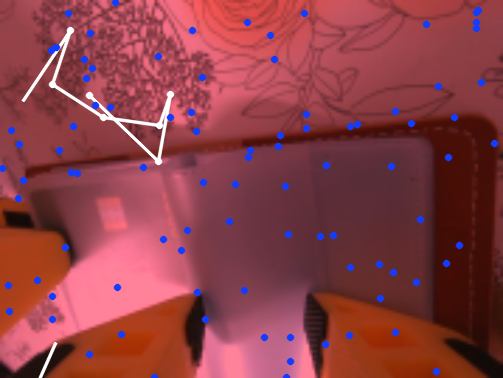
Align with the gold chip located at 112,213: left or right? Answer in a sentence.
In this image, the gold chip located at 112,213 sits on the gripper's left.
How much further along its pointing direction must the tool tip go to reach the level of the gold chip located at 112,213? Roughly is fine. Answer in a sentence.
For the fingertips to be even with the gold chip located at 112,213, the arm must advance 3cm.
